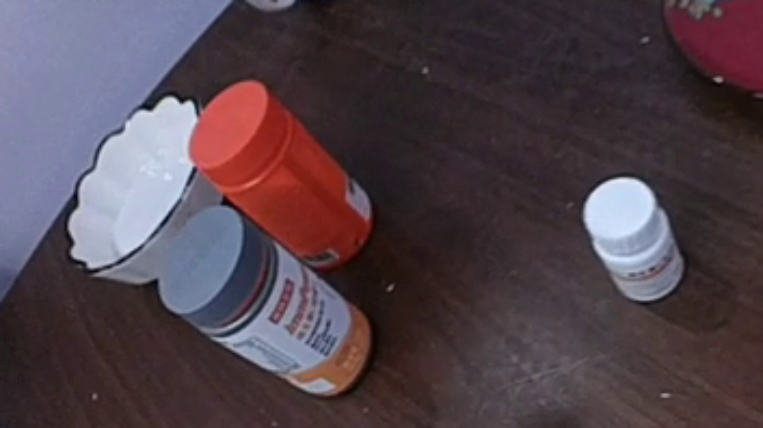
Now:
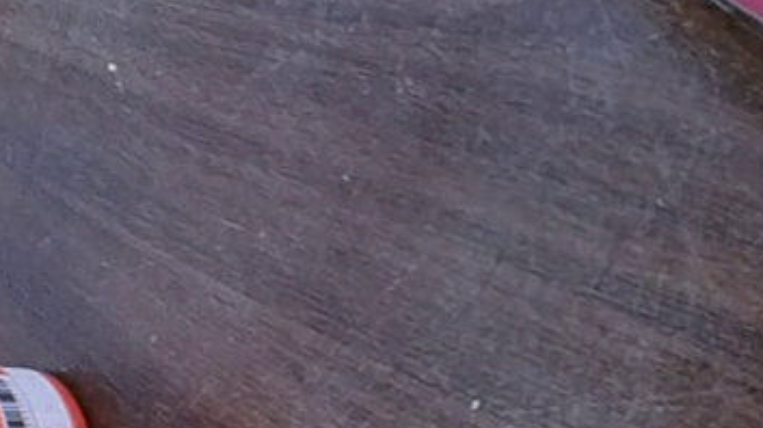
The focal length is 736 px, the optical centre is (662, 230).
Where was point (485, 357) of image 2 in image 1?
[579, 188]
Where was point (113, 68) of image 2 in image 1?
[426, 70]
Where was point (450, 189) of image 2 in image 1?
[580, 129]
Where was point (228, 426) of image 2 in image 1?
[454, 211]
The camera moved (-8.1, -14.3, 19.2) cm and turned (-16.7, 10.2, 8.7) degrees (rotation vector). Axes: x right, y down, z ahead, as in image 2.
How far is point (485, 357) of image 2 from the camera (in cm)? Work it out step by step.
Same point in image 1: (579, 188)
Lens distortion: small
Corrected for the turn = (579, 188) rotated by (16.7, -10.2, -8.7) degrees = (409, -18)
Disparity in y = -18 - 357 = -375 px
Pixels from centre = -18 - 230 = -248 px
Depth = (focal length * move down - pixels from centre * move ahead) / disparity = (736 * (-14.3) - (-248) * 19.2) / (-375) = (-10524.8 - (-4761.6)) / (-375) = -5763.2 / (-375) = 15.4 cm
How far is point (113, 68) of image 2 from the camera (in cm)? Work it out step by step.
Same point in image 1: (426, 70)
Lens distortion: too large to triangulate
Depth ≈ 17.6 cm
